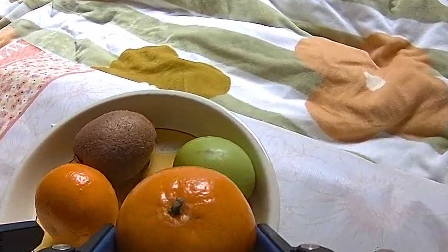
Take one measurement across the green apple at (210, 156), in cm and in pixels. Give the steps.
True size ≈ 4.8 cm
Edges: (184, 145), (255, 176)
Size in the image = √((255 − 184)² + (176 − 145)²) = 77 px
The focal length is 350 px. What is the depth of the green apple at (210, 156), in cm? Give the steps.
Distance from the camera = focal length × true size ÷ size in the image = 350 × 4.8 ÷ 77 = 21.8 cm
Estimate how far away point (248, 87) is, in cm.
55.1
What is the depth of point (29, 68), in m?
0.42
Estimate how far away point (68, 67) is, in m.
0.43
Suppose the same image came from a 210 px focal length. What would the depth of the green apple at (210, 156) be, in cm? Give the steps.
Distance from the camera = focal length × true size ÷ size in the image = 210 × 4.8 ÷ 77 = 13.1 cm
